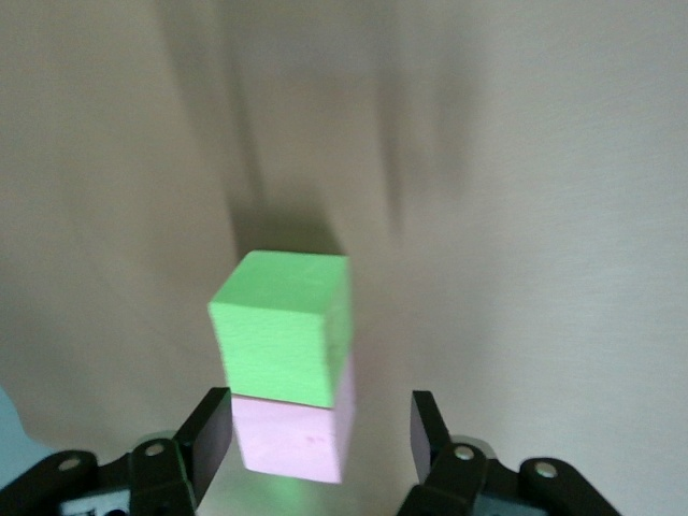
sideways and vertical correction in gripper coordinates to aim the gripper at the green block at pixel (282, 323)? left by 21 millimetres, up by 30 millimetres
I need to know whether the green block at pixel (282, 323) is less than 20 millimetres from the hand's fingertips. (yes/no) no
